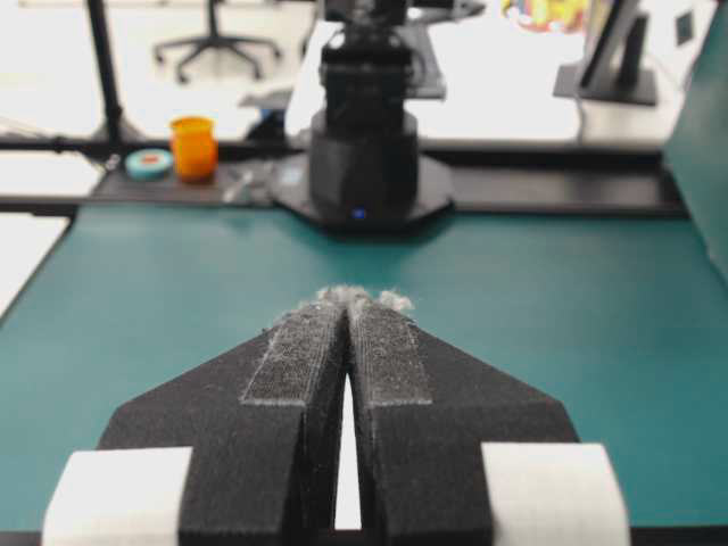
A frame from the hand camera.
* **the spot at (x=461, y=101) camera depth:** 1181 mm
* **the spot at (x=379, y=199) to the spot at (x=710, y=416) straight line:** 384 mm
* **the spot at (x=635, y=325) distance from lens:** 648 mm
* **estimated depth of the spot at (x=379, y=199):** 783 mm
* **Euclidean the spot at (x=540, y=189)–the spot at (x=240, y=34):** 2586 mm
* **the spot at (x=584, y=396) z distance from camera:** 565 mm
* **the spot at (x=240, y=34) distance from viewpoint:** 3177 mm
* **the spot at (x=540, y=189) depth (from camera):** 889 mm
